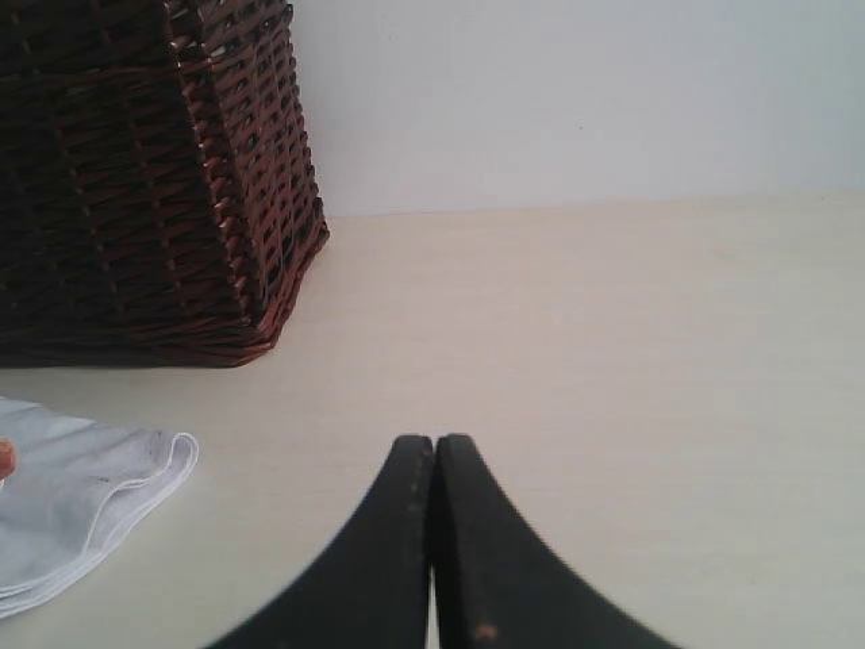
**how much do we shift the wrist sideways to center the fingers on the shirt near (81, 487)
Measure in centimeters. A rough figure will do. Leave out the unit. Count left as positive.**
19

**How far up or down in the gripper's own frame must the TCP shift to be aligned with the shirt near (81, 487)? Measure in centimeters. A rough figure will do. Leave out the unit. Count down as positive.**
15

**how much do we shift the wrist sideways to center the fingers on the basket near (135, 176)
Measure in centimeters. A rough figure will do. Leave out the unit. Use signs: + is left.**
18

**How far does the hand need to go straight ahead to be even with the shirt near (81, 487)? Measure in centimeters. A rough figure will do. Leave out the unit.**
21

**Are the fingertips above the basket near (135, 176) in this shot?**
no

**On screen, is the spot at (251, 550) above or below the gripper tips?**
below

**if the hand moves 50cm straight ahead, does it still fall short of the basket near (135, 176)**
no

